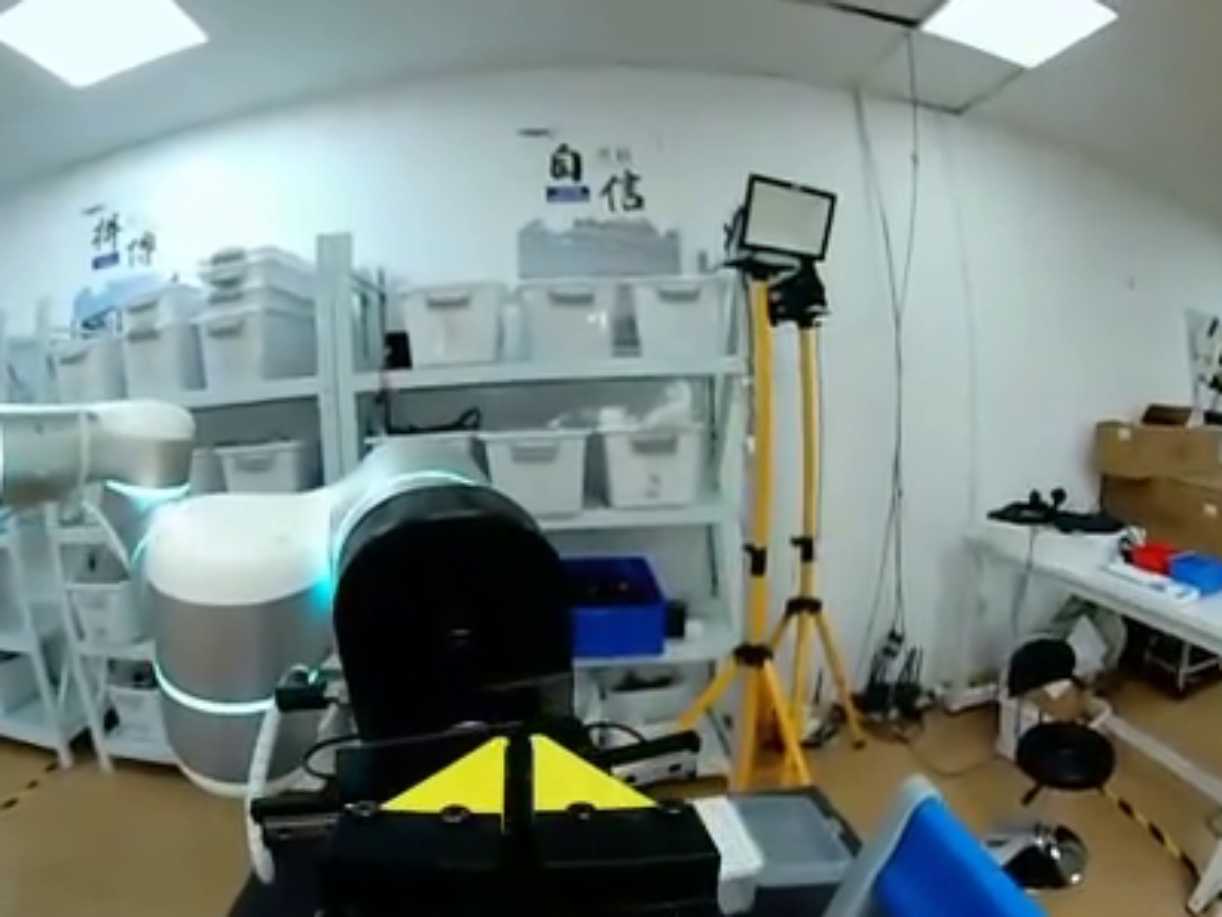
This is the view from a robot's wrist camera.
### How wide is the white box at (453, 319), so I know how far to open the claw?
0.8 feet

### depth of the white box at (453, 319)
5.7 feet

